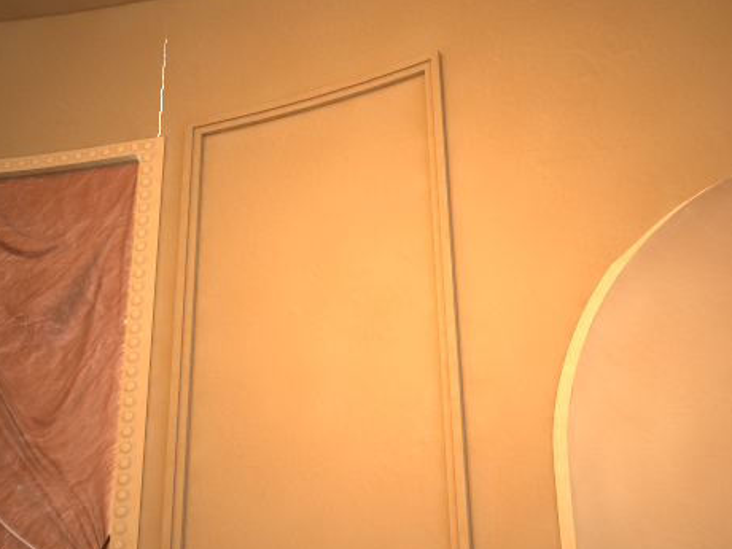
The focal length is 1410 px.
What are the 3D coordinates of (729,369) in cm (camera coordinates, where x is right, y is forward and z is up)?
(77, 298, -20)

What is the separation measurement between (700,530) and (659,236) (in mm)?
607

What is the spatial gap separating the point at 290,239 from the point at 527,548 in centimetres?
103

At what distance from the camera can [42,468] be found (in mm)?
3256

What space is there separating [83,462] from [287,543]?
58 cm

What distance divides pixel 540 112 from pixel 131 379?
1130mm

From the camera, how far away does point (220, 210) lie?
11.5 ft

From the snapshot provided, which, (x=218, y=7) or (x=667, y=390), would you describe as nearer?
(x=667, y=390)

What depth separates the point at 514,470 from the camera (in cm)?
281

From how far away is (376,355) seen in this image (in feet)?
10.2

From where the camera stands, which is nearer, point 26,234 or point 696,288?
point 696,288

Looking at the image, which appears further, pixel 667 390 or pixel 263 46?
pixel 263 46

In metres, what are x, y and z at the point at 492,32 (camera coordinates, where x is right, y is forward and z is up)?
(0.30, 3.39, 0.58)

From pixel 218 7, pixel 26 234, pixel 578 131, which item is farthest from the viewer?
pixel 218 7

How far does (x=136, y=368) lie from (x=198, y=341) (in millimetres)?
159

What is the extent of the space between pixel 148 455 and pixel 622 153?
1.25 metres

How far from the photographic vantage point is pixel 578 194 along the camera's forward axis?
9.92 ft

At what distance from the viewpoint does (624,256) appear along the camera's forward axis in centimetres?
288

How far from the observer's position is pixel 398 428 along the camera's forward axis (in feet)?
9.81

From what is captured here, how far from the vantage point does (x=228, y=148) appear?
3588 millimetres

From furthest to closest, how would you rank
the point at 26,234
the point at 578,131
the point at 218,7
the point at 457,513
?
the point at 218,7 → the point at 26,234 → the point at 578,131 → the point at 457,513

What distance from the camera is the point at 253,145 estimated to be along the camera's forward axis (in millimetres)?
3564

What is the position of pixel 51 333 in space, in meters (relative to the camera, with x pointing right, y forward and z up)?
(-0.75, 3.42, -0.14)
